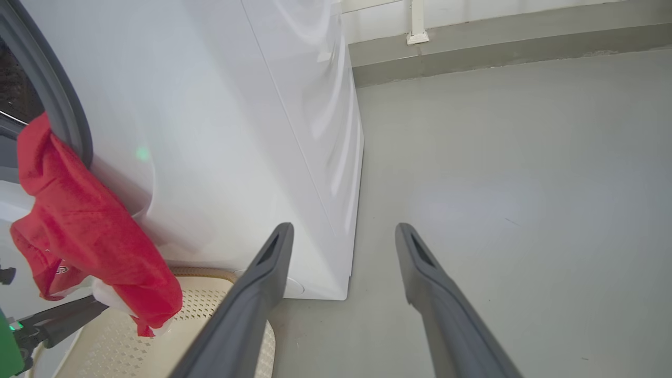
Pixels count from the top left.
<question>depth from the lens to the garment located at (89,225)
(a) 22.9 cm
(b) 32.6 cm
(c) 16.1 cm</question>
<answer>(a)</answer>
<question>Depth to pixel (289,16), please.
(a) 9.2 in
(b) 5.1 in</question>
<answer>(a)</answer>
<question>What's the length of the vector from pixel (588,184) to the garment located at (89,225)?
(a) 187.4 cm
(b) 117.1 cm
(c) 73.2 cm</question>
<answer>(c)</answer>
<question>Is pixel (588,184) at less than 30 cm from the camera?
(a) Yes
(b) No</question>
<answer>(b)</answer>
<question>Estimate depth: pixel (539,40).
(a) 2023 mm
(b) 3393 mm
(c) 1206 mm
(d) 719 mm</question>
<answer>(d)</answer>
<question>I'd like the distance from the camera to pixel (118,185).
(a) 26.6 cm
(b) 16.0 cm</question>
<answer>(a)</answer>
